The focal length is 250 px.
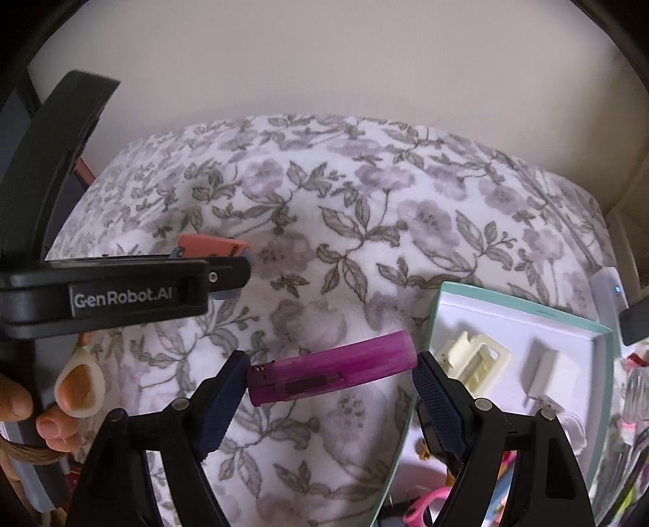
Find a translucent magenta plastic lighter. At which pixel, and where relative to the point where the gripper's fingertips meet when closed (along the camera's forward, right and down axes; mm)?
(333, 367), offset (-21, 1, 0)

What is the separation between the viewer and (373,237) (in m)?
0.24

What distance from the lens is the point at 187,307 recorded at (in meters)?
0.08

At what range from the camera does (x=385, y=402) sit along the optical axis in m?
0.18

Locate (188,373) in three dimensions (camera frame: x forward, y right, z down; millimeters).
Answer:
(202, -134, 84)

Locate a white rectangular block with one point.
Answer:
(552, 365)

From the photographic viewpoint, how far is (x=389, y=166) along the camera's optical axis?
0.936ft

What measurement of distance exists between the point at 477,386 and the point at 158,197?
0.49 meters

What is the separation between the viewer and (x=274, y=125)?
1.221 feet

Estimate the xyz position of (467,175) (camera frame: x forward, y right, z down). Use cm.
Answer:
(26.8, 18.1, -14.4)

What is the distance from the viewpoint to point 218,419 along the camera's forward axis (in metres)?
0.08

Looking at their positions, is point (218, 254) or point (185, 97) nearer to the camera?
point (218, 254)

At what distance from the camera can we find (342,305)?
0.708 feet

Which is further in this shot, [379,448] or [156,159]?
[156,159]

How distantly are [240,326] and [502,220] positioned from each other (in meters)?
0.31

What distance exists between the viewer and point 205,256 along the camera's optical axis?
15.2 cm

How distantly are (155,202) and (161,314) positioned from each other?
0.37 m

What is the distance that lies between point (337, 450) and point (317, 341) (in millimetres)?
93
